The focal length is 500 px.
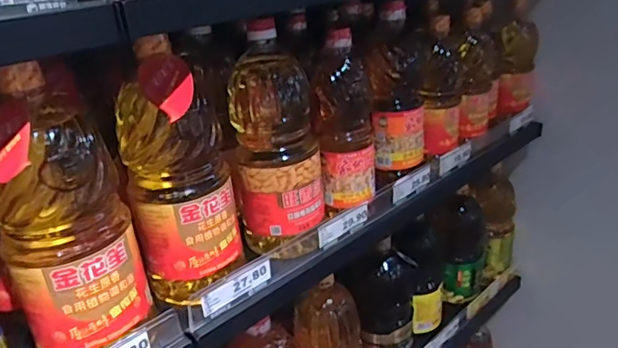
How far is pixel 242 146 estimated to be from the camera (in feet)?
1.92

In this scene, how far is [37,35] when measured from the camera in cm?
34.2

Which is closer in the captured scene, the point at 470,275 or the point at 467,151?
the point at 467,151

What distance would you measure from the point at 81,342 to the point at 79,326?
0.02 m

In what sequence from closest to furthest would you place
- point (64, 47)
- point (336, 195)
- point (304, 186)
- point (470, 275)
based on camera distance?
point (64, 47) < point (304, 186) < point (336, 195) < point (470, 275)

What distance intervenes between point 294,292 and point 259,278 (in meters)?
0.23

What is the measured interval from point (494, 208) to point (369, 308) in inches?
15.58

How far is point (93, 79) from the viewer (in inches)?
26.74

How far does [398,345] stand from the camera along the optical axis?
0.85m

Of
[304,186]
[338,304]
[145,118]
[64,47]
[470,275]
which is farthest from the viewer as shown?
[470,275]

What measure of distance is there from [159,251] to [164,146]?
11.4 centimetres

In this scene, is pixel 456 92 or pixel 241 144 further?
pixel 456 92

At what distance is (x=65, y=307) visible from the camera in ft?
1.39

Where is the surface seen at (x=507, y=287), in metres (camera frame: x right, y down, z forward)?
(0.444, 0.254, 1.115)

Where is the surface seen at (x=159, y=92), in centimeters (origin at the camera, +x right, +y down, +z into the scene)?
(-13.7, -7.4, 45.4)

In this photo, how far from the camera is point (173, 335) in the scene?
0.49 m

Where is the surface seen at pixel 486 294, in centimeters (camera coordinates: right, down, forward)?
(37.7, 25.5, 105.7)

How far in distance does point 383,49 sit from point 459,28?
0.19 meters

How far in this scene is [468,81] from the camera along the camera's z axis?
2.637 feet

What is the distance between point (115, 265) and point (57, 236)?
5.4 cm

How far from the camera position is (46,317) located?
0.43m

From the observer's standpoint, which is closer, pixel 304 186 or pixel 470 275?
pixel 304 186

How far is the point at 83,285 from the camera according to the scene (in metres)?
0.42
